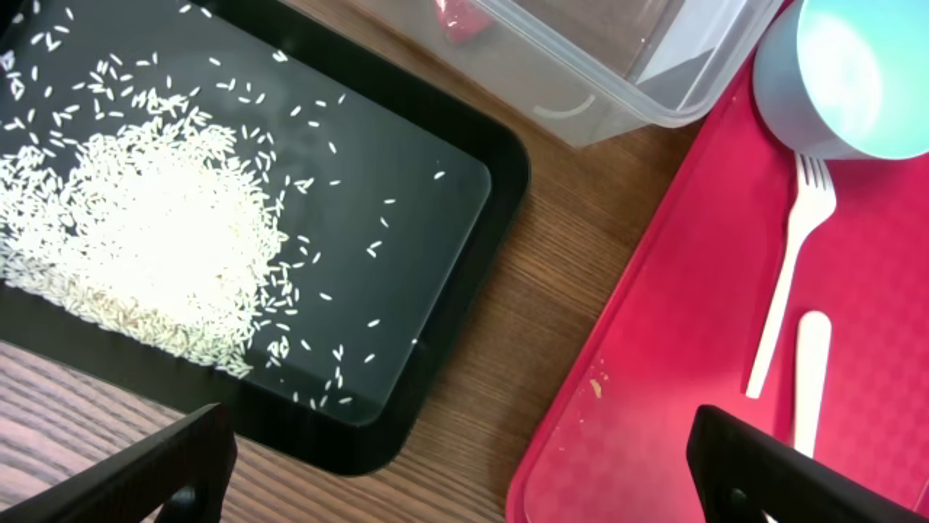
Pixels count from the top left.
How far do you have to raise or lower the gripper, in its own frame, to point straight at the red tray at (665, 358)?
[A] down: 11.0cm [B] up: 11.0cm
[A] down: 11.0cm
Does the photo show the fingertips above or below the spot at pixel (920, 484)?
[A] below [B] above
[B] above
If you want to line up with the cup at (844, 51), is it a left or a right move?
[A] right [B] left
[A] right
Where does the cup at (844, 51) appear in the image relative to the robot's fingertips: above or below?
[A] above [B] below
[A] above
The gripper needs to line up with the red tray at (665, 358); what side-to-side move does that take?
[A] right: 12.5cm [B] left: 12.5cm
[A] right: 12.5cm
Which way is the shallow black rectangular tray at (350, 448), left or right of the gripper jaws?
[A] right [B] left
[B] left
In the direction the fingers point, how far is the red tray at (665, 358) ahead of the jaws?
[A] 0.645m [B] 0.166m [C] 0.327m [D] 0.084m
[B] 0.166m
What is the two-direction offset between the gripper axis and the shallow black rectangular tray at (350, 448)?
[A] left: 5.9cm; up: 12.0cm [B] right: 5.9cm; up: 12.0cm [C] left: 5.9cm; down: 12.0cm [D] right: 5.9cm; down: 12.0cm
[C] left: 5.9cm; down: 12.0cm
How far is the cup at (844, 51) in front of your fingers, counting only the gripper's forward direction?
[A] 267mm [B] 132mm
[A] 267mm
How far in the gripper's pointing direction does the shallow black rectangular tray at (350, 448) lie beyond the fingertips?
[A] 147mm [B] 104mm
[B] 104mm
